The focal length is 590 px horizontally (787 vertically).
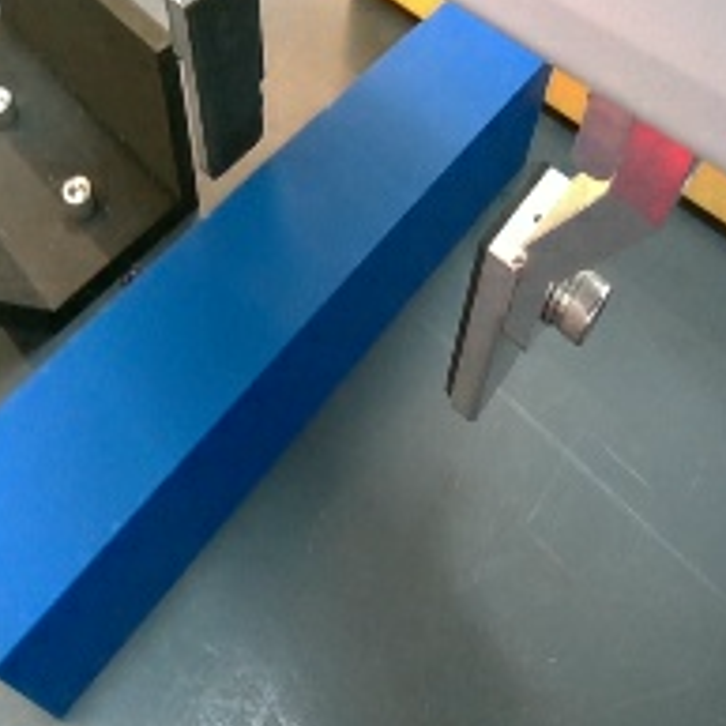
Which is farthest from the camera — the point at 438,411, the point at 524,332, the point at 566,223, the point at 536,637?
the point at 438,411

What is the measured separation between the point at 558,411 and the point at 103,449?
0.125 m

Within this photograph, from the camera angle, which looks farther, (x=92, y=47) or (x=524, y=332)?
(x=92, y=47)

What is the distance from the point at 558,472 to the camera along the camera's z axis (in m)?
0.168

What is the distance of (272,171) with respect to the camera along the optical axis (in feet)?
0.519

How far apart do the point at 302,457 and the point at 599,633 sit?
0.082 m

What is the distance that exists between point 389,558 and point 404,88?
0.336 feet

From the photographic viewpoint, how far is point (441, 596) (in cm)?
15.0

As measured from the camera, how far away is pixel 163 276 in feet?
0.459

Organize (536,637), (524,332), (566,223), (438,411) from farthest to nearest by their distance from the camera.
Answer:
(438,411) > (536,637) > (524,332) > (566,223)

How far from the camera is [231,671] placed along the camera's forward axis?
13.7 cm

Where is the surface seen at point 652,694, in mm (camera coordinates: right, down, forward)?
(68, 59, 144)

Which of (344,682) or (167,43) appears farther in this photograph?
(167,43)

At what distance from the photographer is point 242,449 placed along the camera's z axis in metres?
0.140

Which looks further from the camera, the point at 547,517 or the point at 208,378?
the point at 547,517

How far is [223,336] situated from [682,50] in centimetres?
9.9

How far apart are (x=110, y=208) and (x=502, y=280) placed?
0.135 metres

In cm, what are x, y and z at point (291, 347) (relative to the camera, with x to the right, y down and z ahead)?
(-1.7, -0.3, 13.7)

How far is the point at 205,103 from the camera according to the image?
16.3cm

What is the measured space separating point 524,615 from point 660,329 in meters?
0.088

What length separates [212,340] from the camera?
133mm

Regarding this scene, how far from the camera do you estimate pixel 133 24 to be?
6.41 inches

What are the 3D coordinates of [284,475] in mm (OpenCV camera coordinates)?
(-22, 23, 160)
